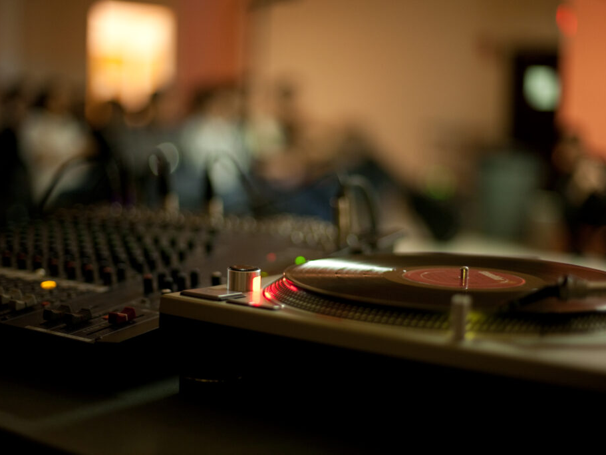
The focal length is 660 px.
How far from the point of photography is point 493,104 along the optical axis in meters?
8.47

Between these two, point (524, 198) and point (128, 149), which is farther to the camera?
point (524, 198)

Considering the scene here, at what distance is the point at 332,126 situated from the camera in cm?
892

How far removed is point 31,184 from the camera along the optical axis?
15.6ft

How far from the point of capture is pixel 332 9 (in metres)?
8.80

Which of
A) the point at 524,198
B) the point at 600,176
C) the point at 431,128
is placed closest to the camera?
the point at 600,176

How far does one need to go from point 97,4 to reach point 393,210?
437 cm

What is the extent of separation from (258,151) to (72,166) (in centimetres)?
636

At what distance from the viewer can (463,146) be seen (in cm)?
844

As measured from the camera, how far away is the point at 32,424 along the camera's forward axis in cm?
57

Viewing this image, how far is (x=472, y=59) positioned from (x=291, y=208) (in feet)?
16.7

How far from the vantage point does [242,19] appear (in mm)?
8193

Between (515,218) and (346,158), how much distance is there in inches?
79.8

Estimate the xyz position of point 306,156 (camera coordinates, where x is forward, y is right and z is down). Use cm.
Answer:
(729, 4, -78)

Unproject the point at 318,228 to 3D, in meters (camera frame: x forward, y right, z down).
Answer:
(1.31, 0.03, 0.00)

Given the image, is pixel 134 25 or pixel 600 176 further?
pixel 134 25

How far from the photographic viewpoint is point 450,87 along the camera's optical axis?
28.0 ft

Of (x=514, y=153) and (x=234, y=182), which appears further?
(x=514, y=153)

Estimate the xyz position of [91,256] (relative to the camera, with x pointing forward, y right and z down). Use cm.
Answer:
(95, -30, 4)

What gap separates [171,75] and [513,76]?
431 cm

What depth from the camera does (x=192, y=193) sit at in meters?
5.20

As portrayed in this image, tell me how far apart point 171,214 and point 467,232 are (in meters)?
6.78

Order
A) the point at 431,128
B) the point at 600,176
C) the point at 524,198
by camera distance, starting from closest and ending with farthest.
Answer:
the point at 600,176, the point at 524,198, the point at 431,128
